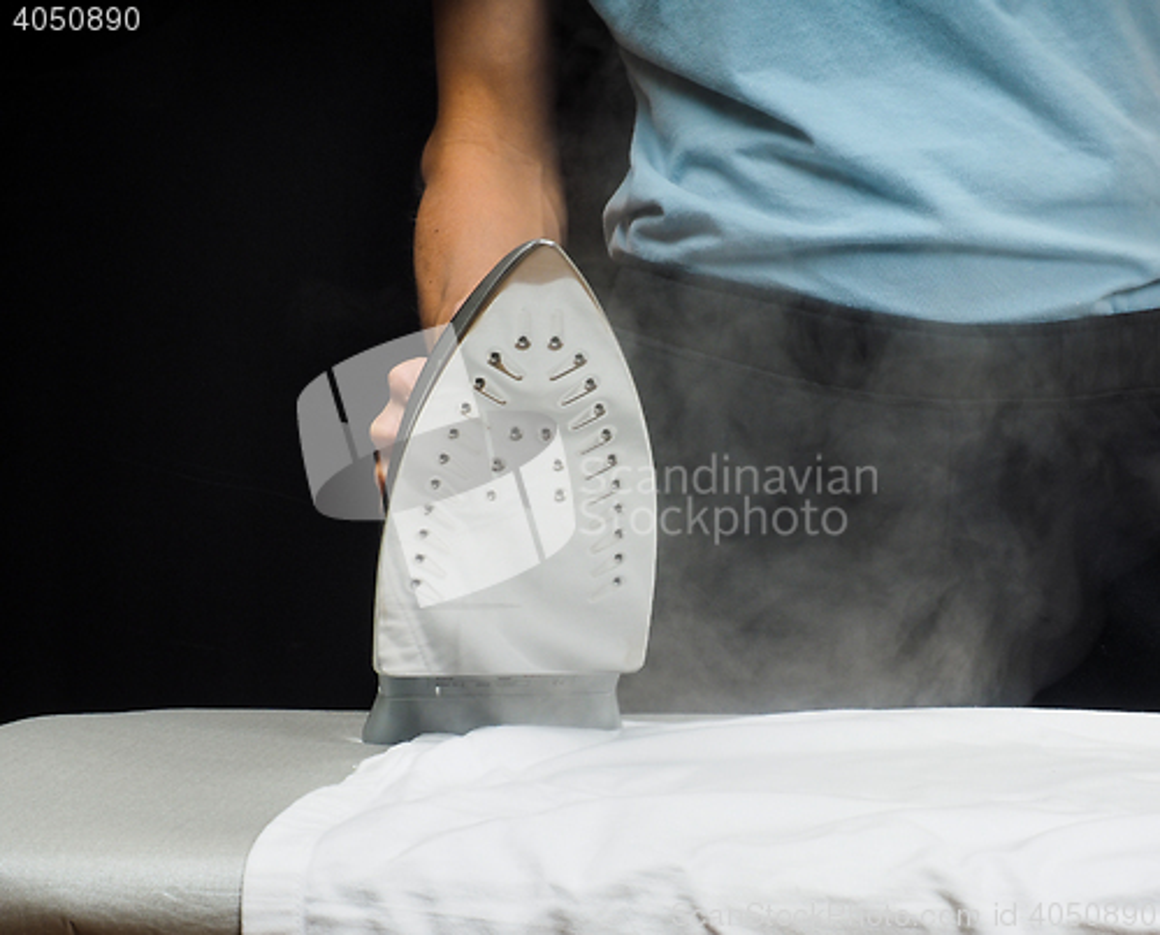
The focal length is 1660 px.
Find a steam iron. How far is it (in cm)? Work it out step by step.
Location: (518, 516)
Endpoints: (486, 725), (551, 242)
Span in pixels = √((551 - 486)² + (725 - 242)²) = 487 px
Physical span ≈ 27.0 cm
Distance = focal length × physical span / span in pixels = 1660 × 27.0 / 487 = 92.0 cm
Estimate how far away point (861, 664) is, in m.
1.094
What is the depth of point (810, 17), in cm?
102.7
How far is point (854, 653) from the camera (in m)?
1.089
